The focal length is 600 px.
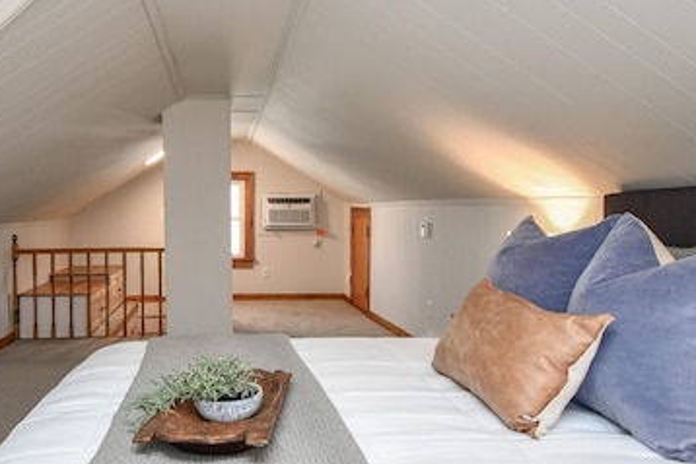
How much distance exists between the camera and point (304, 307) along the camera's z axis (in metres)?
7.57

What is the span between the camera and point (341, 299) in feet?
26.9

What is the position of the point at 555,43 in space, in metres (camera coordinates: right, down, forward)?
(0.66, -0.62, 2.08)

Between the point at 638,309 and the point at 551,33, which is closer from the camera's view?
the point at 638,309

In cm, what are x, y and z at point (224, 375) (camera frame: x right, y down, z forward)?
(-30, 35, 143)

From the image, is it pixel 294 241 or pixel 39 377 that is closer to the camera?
pixel 39 377

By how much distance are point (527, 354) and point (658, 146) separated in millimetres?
1272

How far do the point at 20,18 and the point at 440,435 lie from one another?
6.51 ft

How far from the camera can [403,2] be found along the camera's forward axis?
226 centimetres

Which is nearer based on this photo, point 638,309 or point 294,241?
point 638,309

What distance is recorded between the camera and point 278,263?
811cm

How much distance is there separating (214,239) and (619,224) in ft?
9.80

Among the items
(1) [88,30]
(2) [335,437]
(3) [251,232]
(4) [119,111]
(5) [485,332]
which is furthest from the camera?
(3) [251,232]

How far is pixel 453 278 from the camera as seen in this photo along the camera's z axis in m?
4.76

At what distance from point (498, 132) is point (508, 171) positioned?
0.53m

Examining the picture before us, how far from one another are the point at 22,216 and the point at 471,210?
3.94m

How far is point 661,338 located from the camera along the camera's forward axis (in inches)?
58.5

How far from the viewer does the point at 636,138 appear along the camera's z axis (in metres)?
2.46

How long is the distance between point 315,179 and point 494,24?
592 centimetres

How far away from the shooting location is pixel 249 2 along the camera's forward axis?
2650mm

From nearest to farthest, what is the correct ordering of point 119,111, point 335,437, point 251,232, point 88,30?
point 335,437
point 88,30
point 119,111
point 251,232

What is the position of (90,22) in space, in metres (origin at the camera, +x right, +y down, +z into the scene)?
(-1.12, -0.91, 2.44)

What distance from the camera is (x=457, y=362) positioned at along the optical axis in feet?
6.01
